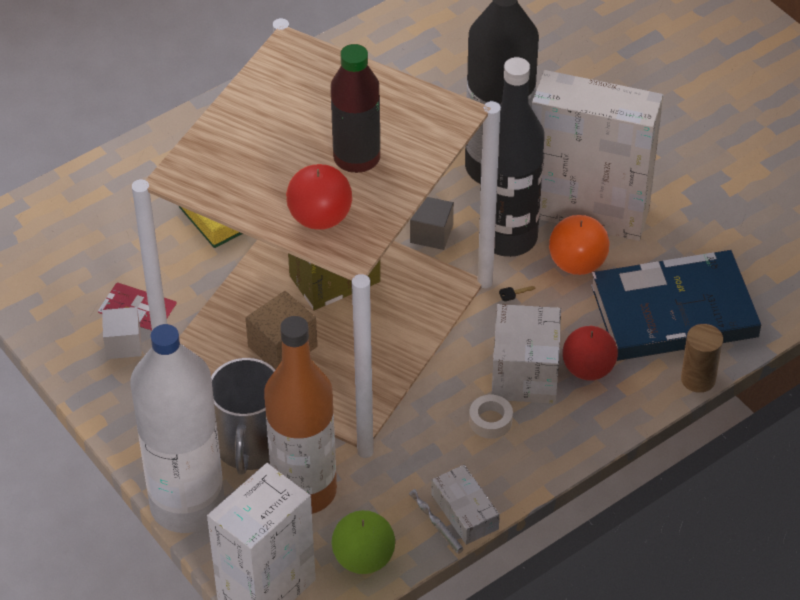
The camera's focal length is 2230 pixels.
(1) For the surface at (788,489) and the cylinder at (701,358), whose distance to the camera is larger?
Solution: cylinder at (701,358)
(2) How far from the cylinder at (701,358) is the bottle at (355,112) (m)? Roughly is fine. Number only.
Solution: 0.5
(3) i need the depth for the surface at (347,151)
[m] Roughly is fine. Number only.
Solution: 2.5
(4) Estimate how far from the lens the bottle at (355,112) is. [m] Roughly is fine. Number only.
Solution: 2.4
